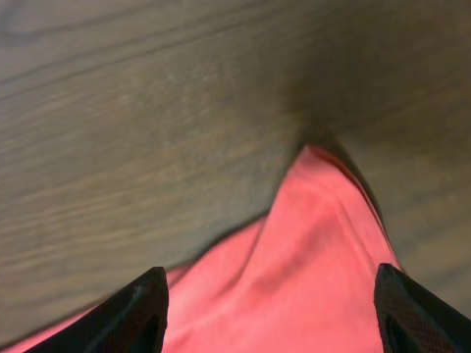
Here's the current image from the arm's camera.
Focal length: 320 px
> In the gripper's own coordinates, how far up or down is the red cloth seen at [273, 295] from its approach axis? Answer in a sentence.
Go 7.4 cm down.
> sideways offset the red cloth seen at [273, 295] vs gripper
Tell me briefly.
Best guess: 0.2 cm right.
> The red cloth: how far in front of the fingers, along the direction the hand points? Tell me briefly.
7.2 cm forward.
